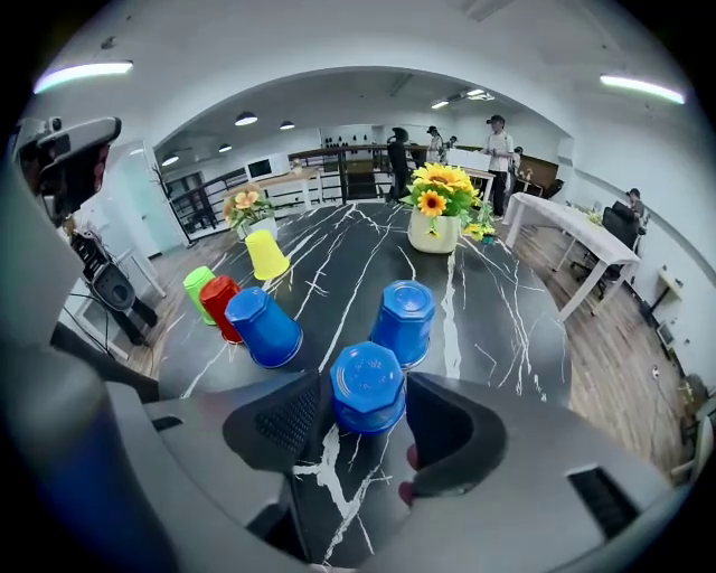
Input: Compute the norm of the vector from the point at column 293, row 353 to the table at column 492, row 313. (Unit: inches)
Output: 11.4
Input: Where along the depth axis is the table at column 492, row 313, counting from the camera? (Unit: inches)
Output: 8.6
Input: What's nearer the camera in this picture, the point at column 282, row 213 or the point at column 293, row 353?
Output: point at column 293, row 353
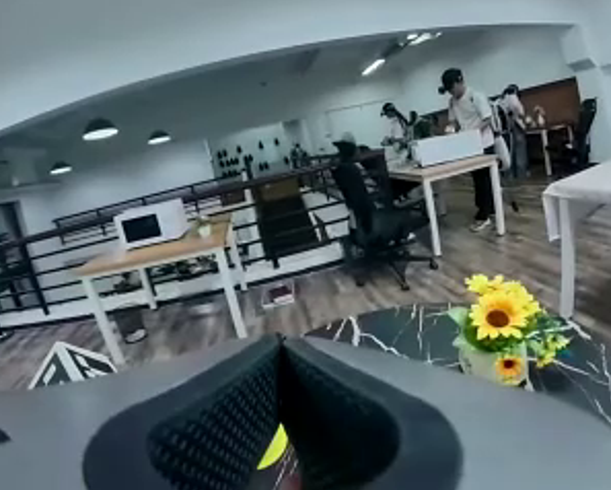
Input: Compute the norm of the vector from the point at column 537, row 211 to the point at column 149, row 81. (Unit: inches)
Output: 169.4
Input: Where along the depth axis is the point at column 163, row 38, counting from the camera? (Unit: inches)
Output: 88.6
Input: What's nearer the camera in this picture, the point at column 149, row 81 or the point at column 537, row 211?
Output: point at column 149, row 81
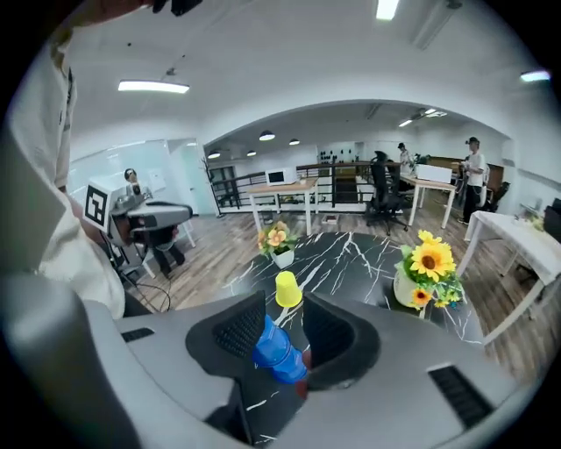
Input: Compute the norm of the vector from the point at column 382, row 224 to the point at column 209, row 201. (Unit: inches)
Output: 167.3
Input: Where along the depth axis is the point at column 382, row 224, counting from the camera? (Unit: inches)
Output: 77.5
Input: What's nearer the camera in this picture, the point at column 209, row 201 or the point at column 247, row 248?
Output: point at column 247, row 248
